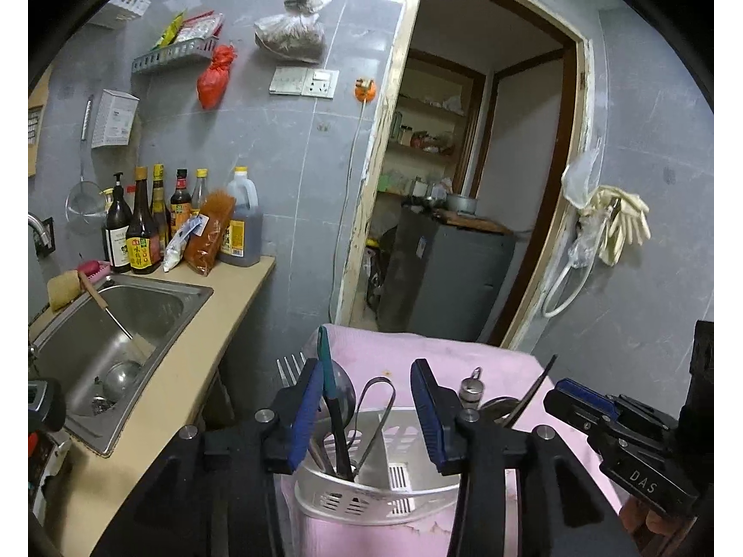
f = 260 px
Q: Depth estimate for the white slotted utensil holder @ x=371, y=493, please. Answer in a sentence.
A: From where the picture was taken, the white slotted utensil holder @ x=371, y=493 is about 0.139 m away.
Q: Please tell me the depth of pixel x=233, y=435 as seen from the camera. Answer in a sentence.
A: Measured from the camera, pixel x=233, y=435 is 0.067 m away.
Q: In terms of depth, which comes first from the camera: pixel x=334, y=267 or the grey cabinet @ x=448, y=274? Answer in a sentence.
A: Of pixel x=334, y=267 and the grey cabinet @ x=448, y=274, the camera is closer to pixel x=334, y=267.
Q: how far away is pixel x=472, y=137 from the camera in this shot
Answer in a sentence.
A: Pixel x=472, y=137 sits 1.589 m from the camera.
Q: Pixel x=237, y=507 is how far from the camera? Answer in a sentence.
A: By my estimate, pixel x=237, y=507 is 0.041 m from the camera.
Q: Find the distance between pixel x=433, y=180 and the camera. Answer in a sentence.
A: In camera coordinates, pixel x=433, y=180 has a depth of 1.881 m.
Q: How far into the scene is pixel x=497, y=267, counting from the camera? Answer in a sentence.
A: Measured from the camera, pixel x=497, y=267 is 1.217 m away.
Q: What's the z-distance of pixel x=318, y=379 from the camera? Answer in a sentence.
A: From where the picture was taken, pixel x=318, y=379 is about 0.110 m away.
